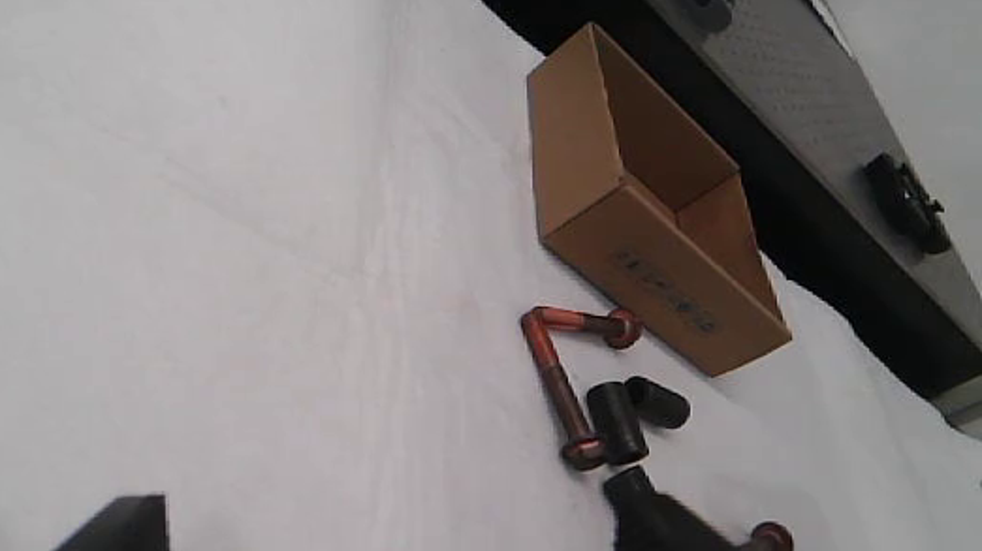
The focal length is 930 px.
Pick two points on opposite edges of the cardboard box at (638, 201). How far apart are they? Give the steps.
True span ≈ 20.3 cm
Opposite edges: (529, 92), (781, 345)
Span in the image = sqrt((781 - 529)^2 + (345 - 92)^2) = 357 px
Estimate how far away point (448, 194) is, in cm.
43.1
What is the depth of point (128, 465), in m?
0.245
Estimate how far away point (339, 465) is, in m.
0.297
